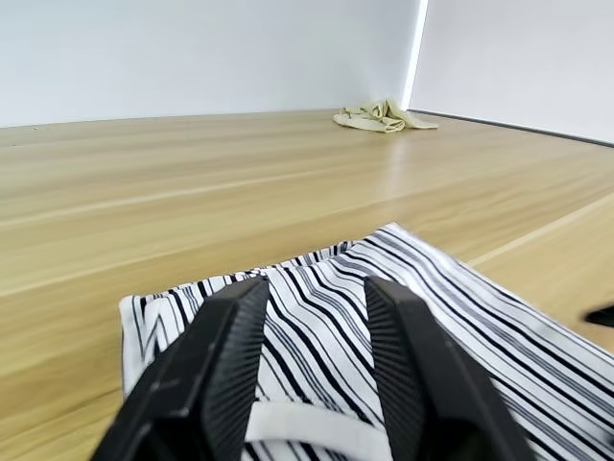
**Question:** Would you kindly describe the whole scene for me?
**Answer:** A wood-grain surface stretches back to plain, pale walls that meet in a corner. A white fabric with dark stripes lies in the foreground, with two black gripper fingers in front of it, and a small crumpled beige cloth rests at the back. Part of a dark, blurry object is also visible at the right edge.

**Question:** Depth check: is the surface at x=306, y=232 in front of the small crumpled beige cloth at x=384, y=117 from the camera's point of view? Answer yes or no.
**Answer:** Yes.

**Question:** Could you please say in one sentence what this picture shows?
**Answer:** The picture shows a black two-fingered gripper at a striped black-and-white fabric on a wood-grain surface, with a crumpled beige cloth in the background.

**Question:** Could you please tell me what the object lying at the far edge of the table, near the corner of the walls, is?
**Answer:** A crumpled beige cloth.

